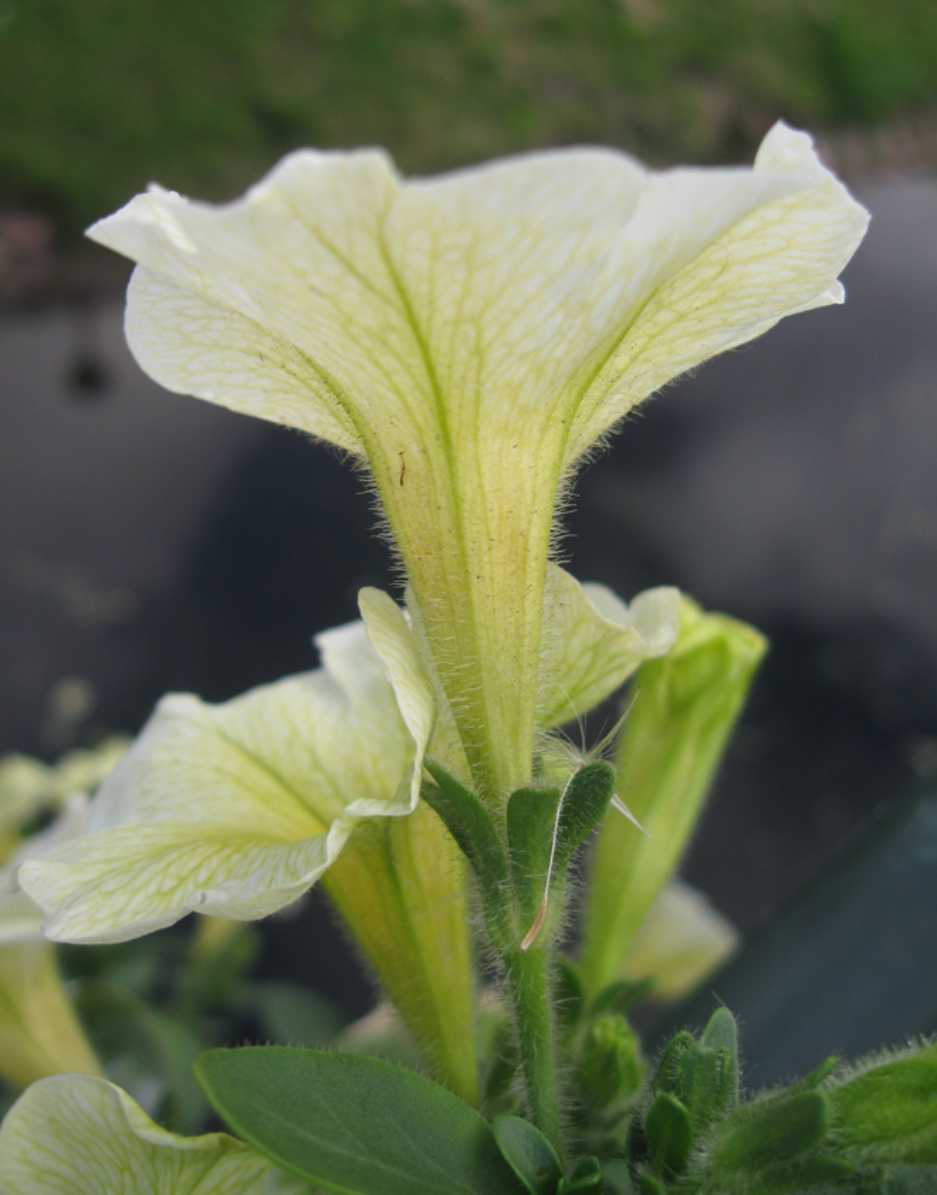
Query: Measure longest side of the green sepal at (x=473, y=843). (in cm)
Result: 1.5 centimetres
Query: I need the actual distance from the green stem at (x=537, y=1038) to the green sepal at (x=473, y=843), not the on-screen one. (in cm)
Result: 1.8 centimetres
